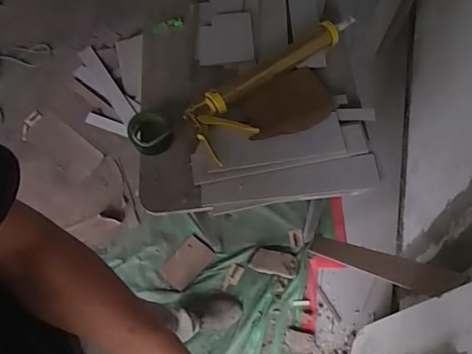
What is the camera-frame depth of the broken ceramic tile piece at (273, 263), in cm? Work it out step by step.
Edges: (250, 257), (297, 268)
True span across the view ≈ 18.3 cm
Span in the image = √((297 - 250)² + (268 - 257)²) = 48 px
Focal length ≈ 420 px
Distance from the camera = focal length × true span / span in the image = 420 × 18.3 / 48 = 160.1 cm
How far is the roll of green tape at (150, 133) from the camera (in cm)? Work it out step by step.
Edges: (127, 133), (174, 133)
True span across the view ≈ 10.9 cm
Span in the image = 174 - 127 = 47 px
Distance from the camera = focal length × true span / span in the image = 420 × 10.9 / 47 = 97.4 cm
